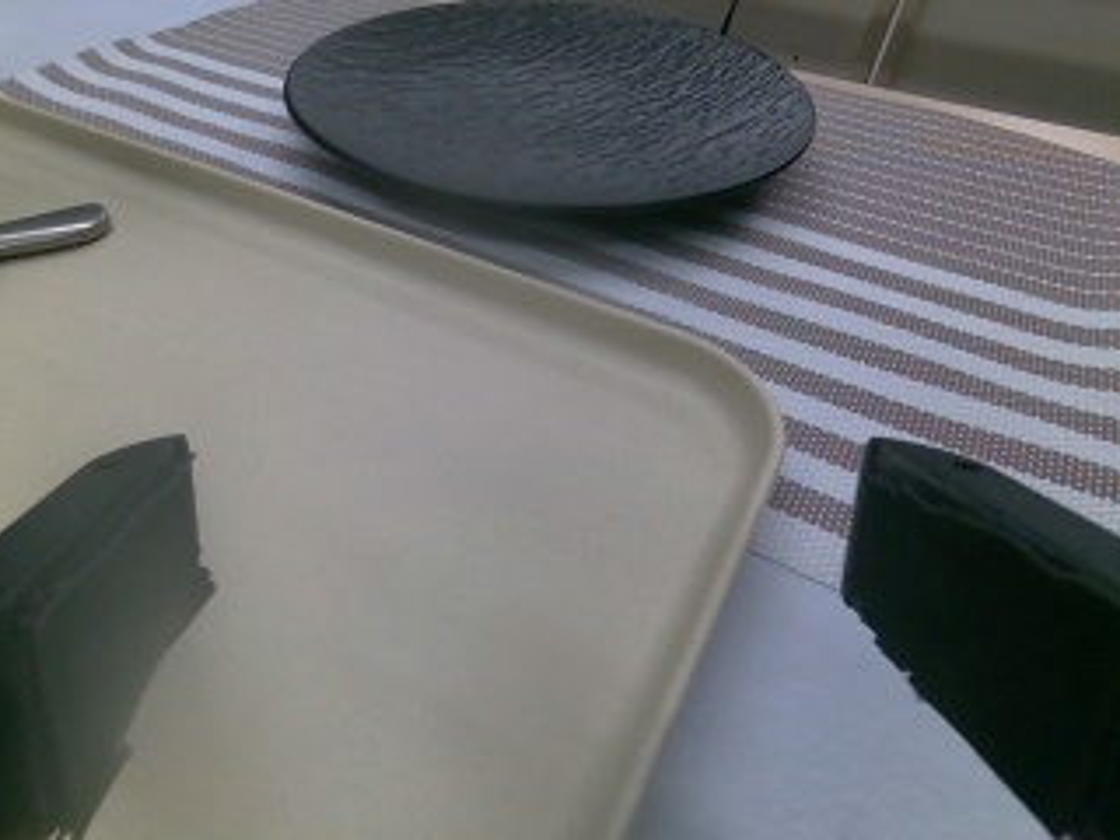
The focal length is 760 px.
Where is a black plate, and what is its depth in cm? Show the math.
Position in the image: (530, 106)
Edge pixels: (288, 108), (810, 108)
Apparent size = 810 - 288 = 522 px
Physical size ~ 19.9 cm
Depth = focal length * physical size / apparent size = 760 * 19.9 / 522 = 29.0 cm
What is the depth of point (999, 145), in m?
0.315
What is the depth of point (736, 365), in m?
0.189
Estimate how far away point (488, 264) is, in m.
0.244
